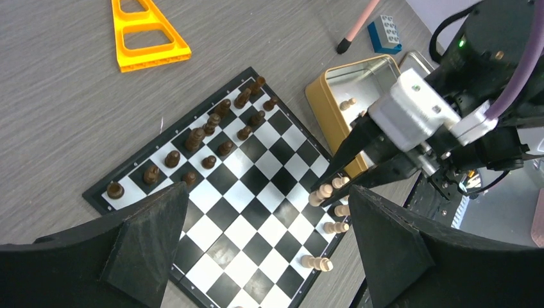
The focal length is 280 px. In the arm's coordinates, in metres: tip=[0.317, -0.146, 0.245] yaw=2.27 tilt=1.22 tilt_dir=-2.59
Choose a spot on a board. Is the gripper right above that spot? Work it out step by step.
Board: pixel (254, 224)
Going straight down, the gripper lands at: (201, 221)
Error right in the image ~ 0.070 m
Error up in the image ~ -0.001 m
Image right, in the arm's axes = (cos(yaw), sin(yaw)) = (cos(2.27), sin(2.27)) = (-0.644, 0.765)
Image up, in the arm's axes = (-sin(yaw), cos(yaw)) = (-0.765, -0.644)
Move = error right * image right + error up * image up = 0.070 * (-0.644, 0.765) + (-0.001) * (-0.765, -0.644) = (-0.044, 0.054) m
Goal = tip + move = (0.317, -0.146) + (-0.044, 0.054) = (0.273, -0.092) m
Distance to move = sqrt((-0.044)**2 + 0.054**2) = 0.070 m
Lined up (within 0.02 m)? 0.070 >= 0.02, so no
